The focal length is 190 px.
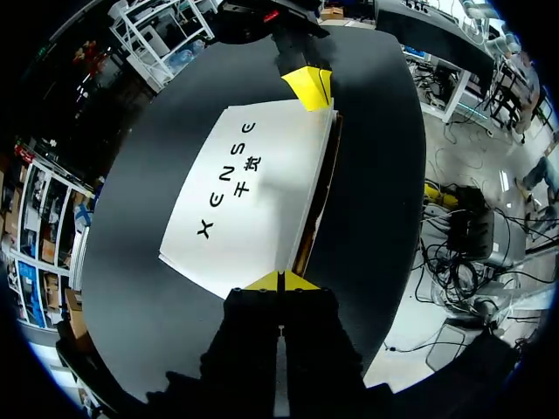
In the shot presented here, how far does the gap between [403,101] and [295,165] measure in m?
0.206

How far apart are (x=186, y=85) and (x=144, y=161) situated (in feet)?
0.789

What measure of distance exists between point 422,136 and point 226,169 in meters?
0.233

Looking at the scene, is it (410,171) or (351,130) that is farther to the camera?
(351,130)

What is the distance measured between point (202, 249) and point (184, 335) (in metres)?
0.139

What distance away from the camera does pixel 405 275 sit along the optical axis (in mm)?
132

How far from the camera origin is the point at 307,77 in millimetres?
113

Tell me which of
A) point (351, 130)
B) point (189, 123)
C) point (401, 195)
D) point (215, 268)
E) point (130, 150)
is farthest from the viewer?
point (130, 150)

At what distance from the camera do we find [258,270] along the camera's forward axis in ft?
0.411

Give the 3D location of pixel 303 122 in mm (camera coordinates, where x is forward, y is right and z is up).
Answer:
(158, 21, 76)

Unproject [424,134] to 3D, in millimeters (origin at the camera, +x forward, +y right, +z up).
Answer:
(170, 184, 90)

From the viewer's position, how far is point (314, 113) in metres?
0.158

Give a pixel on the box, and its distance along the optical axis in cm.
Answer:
(262,217), 13.7 cm

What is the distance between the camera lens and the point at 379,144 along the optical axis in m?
0.180

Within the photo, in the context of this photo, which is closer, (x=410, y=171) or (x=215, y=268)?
(x=215, y=268)

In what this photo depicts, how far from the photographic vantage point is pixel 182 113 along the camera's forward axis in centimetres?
31.3

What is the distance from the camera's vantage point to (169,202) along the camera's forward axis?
235mm

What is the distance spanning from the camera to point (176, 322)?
0.173 m
